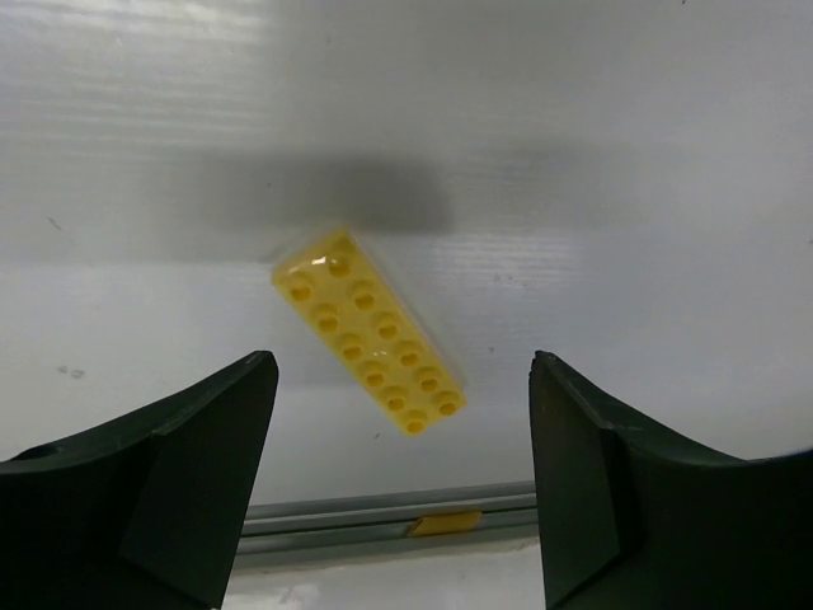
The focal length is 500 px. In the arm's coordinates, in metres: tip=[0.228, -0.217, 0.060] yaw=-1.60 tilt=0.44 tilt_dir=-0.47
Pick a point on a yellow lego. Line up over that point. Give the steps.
Yellow lego: at (328, 282)
Spot straight below the gripper: (369, 304)
Gap right in the image ≈ -0.014 m
Gap up in the image ≈ 0.010 m
Image right, in the arm's axes = (cos(yaw), sin(yaw)) = (cos(-1.60), sin(-1.60)) = (-0.029, -1.000)
Image up, in the arm's axes = (-sin(yaw), cos(yaw)) = (1.000, -0.029)
Move = gap right · image right + gap up · image up = -0.014 · (-0.029, -1.000) + 0.010 · (1.000, -0.029) = (0.010, 0.014) m
Goal = tip + move = (0.228, -0.217) + (0.010, 0.014) = (0.238, -0.203) m
Distance to move = √(0.010² + 0.014²) = 0.017 m
Lined up before the move (within 0.02 m)? 0.017 < 0.02, so yes
